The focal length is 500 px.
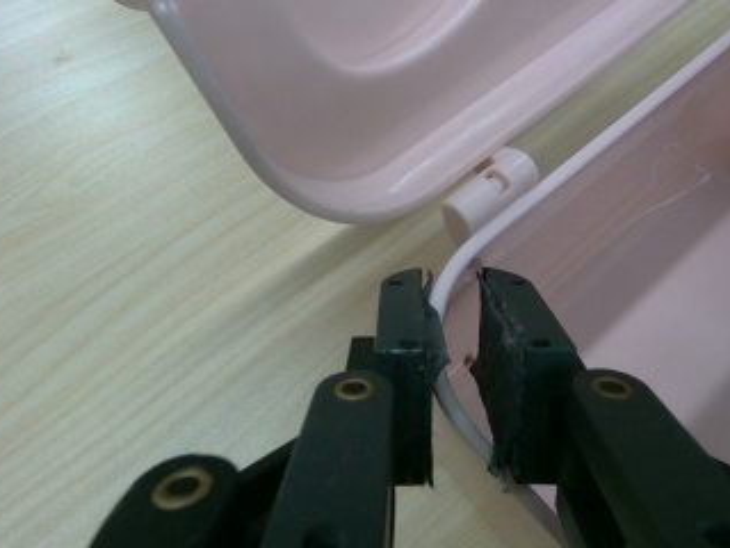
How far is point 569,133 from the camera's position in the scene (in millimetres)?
249

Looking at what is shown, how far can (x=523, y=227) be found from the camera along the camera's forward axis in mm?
120

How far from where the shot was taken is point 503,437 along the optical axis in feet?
0.27

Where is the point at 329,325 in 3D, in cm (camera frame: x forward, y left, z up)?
(21.6, 1.5, -2.2)

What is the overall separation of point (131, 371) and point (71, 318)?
0.122 ft

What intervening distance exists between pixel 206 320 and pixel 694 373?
207 mm

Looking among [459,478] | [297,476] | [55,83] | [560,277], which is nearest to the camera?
[297,476]

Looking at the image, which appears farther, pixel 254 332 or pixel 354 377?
pixel 254 332

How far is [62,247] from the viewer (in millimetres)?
237

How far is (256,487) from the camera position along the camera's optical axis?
6.5cm

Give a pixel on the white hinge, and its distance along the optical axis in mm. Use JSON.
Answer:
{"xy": [489, 188], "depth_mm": 112}

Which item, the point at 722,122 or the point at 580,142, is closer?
the point at 722,122

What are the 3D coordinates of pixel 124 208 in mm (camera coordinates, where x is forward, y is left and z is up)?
(244, 113, 31)

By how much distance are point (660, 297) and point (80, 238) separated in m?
0.26

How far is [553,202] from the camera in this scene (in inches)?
4.92

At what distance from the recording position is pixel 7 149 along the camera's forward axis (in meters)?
0.26

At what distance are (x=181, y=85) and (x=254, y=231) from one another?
0.10 meters

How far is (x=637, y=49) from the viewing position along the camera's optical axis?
26.9 centimetres
